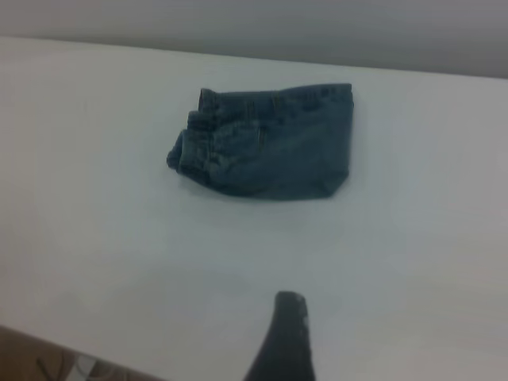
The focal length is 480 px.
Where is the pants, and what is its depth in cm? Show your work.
Location: (266, 144)
Edge pixels: (172, 147), (350, 140)
Span in pixels = sqrt((350 - 172)^2 + (147 - 140)^2) = 178 px
Physical span ≈ 25.6 cm
Depth = focal length * physical span / span in pixels = 480 * 25.6 / 178 = 69.0 cm
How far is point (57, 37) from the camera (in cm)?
107.9
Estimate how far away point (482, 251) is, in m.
0.578
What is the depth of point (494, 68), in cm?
82.9
